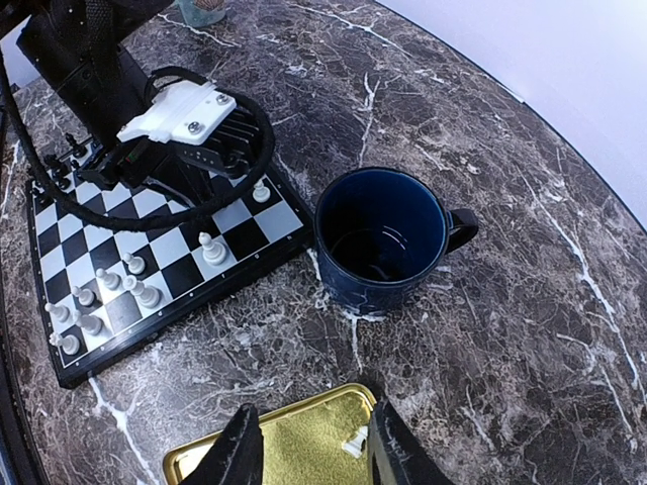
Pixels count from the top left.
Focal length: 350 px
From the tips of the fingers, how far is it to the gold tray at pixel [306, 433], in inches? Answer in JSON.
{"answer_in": 6.6}
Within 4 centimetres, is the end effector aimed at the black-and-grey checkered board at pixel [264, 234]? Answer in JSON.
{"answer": false}
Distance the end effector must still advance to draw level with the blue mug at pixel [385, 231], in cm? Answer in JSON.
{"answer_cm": 19.9}
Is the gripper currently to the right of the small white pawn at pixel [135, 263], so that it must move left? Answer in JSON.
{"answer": true}
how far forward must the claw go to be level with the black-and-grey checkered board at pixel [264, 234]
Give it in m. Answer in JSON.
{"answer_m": 0.206}
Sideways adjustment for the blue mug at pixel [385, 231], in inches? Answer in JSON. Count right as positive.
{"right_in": 2.3}
